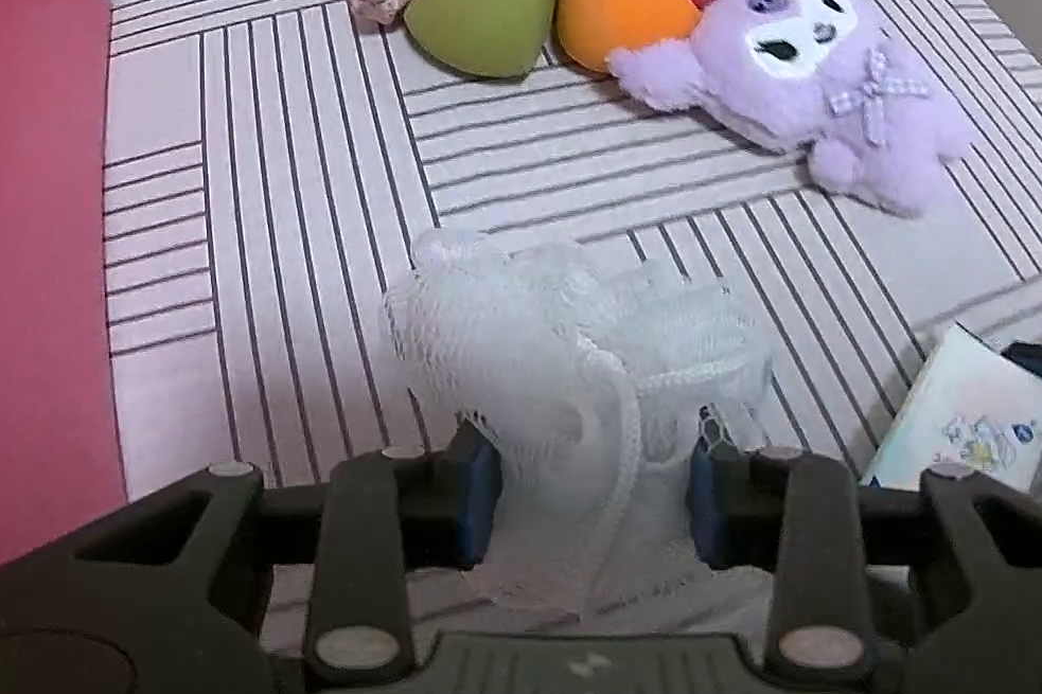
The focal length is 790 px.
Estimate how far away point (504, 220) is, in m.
0.235
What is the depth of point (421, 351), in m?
0.134
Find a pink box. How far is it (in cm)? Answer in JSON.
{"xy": [4, 215], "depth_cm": 14.1}
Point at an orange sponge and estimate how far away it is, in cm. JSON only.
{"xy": [624, 15], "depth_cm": 25.1}
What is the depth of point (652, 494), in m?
0.123
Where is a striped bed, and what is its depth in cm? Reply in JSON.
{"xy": [257, 173], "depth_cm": 23.8}
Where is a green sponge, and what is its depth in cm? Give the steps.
Position in the image: (480, 20)
Edge pixels: (406, 7), (553, 29)
Size in the image = √((553 - 406)² + (29 - 7)²) = 149 px
Actual size ≈ 5.1 cm
Depth = focal length × actual size / size in the image = 790 × 5.1 / 149 = 27.0 cm
